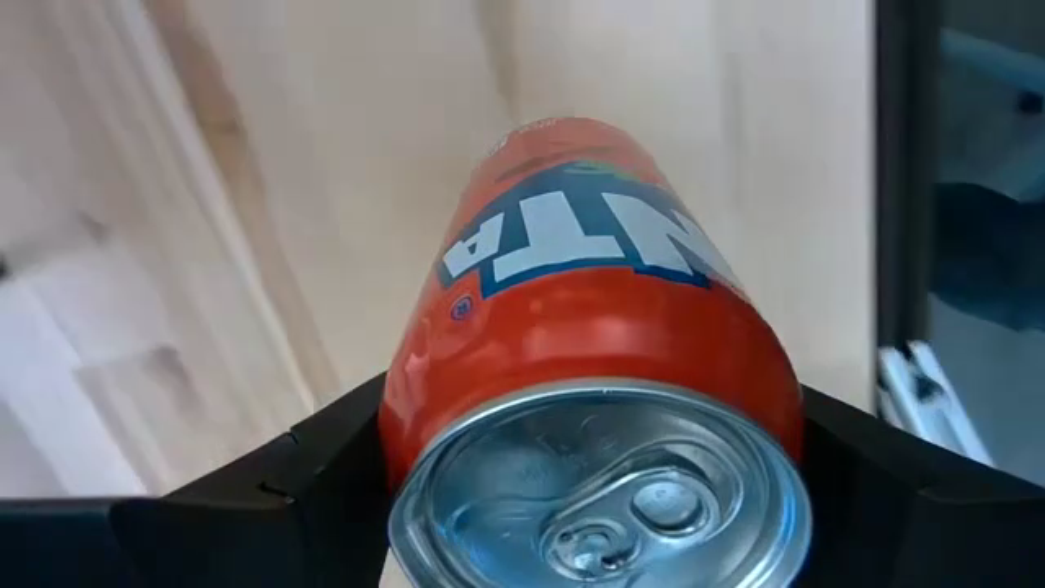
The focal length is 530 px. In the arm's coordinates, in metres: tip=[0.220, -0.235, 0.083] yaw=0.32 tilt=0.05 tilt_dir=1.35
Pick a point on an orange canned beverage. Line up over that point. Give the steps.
Orange canned beverage: at (596, 311)
Going straight down, the gripper lands at: (574, 390)
Error right in the picture ≈ -0.001 m
Error up in the picture ≈ 0.029 m
Picture right, in the arm's axes = (cos(yaw), sin(yaw)) = (cos(0.32), sin(0.32)) = (0.949, 0.315)
Picture up, in the arm's axes = (-sin(yaw), cos(yaw)) = (-0.315, 0.949)
Move = error right * picture right + error up * picture up = -0.001 * (0.949, 0.315) + 0.029 * (-0.315, 0.949) = (-0.010, 0.027) m
New position = tip + move = (0.220, -0.235) + (-0.010, 0.027) = (0.210, -0.208) m
Distance to move = sqrt((-0.010)^2 + 0.027^2) = 0.029 m
Already lined up (within 0.02 m)? 0.029 >= 0.02, so no
